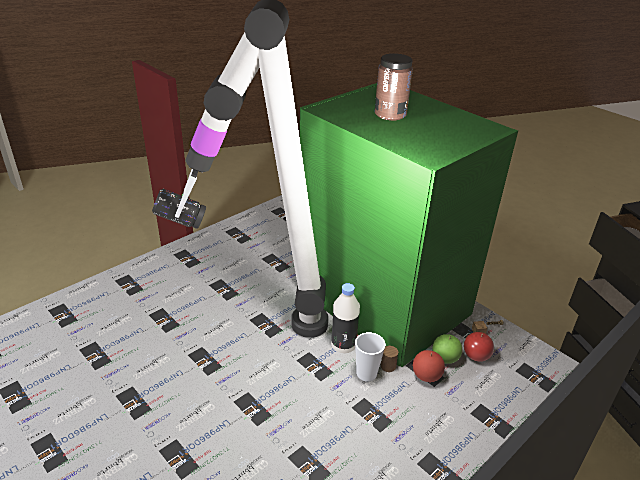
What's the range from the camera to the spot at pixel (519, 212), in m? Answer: 3.9 metres
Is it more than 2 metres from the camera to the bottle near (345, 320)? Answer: no
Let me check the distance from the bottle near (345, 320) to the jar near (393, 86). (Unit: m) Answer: 0.6 metres
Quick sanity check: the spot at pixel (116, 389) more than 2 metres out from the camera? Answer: no
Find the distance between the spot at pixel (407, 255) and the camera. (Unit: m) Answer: 1.3 metres
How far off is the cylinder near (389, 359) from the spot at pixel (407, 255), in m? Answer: 0.3 metres
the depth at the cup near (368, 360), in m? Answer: 1.4 metres
